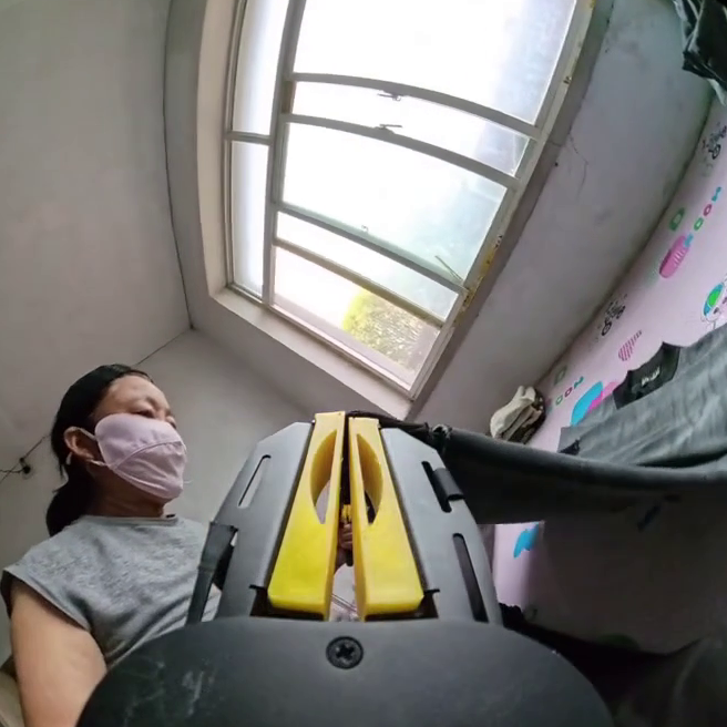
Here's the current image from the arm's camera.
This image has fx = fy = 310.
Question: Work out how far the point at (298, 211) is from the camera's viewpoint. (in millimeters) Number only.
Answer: 1805

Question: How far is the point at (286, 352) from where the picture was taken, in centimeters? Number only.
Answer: 227.7

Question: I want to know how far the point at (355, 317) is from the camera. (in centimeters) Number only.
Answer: 208.6

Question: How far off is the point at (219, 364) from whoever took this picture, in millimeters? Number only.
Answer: 2587

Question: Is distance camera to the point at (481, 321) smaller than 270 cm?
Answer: Yes

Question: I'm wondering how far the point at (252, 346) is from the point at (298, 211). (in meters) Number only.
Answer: 1.152

